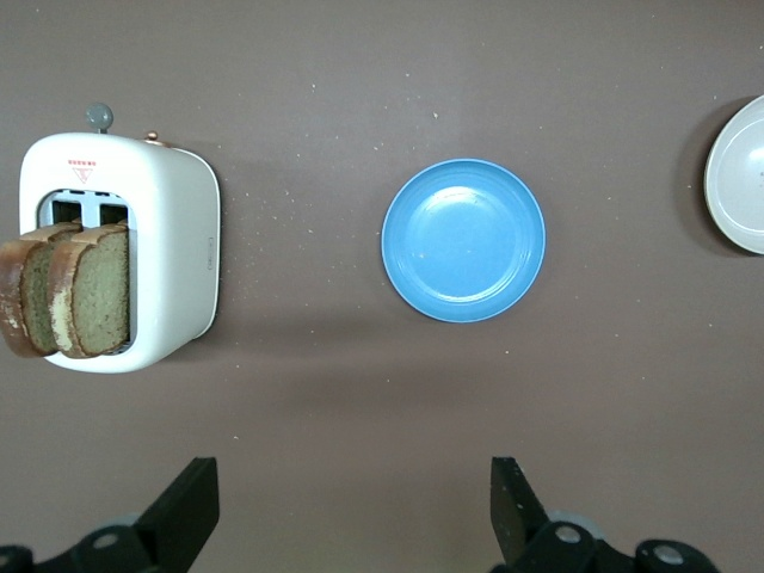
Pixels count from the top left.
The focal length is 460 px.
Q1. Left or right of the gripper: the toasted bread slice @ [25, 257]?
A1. Left

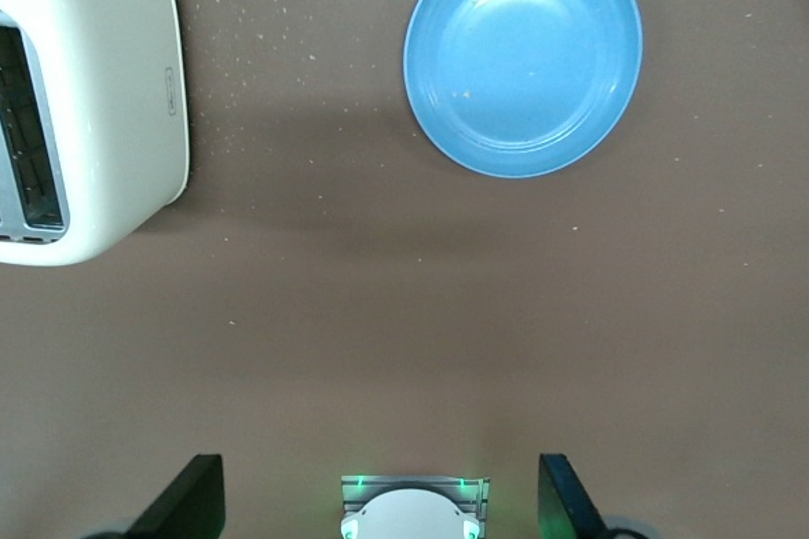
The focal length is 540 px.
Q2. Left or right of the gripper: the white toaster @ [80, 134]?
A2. Left

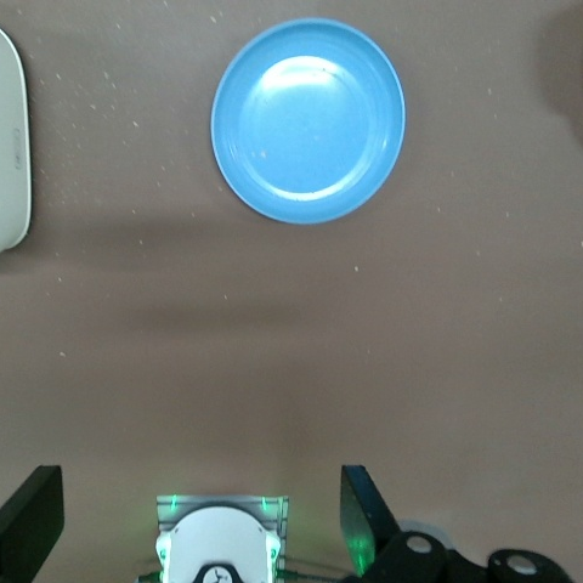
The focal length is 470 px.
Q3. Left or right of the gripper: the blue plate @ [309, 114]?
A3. Right

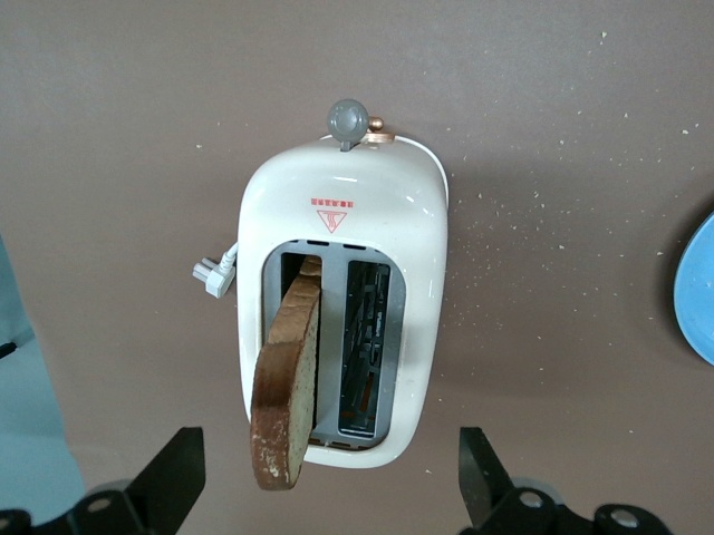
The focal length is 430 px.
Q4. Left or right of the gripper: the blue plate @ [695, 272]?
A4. Right

